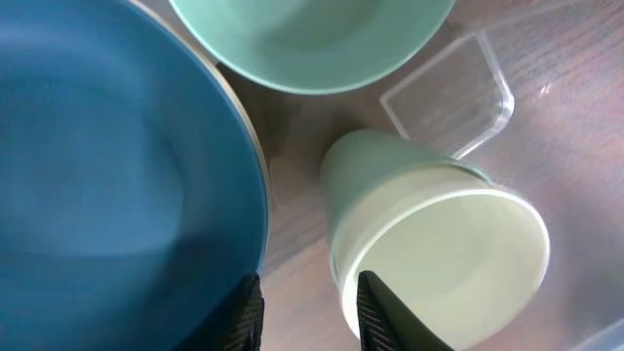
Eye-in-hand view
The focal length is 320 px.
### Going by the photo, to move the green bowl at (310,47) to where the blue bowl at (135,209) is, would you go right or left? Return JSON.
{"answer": "left"}

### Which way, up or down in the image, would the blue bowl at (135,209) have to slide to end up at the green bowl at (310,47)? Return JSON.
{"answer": "up"}

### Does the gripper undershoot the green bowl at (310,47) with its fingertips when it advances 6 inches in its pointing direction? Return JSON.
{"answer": false}

